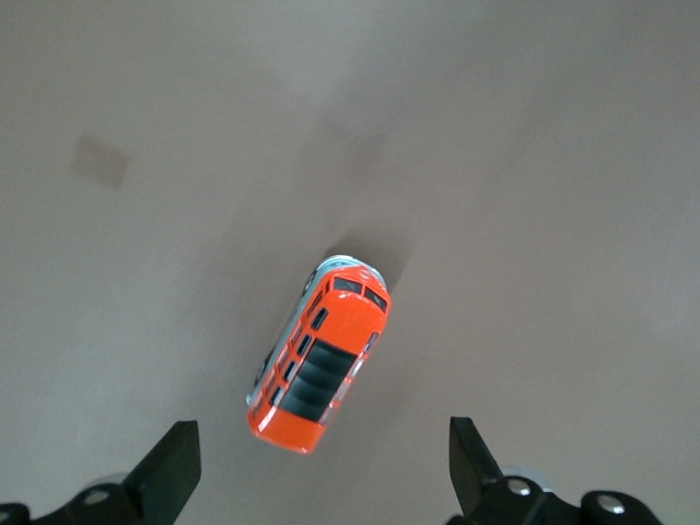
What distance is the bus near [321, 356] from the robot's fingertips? 78mm
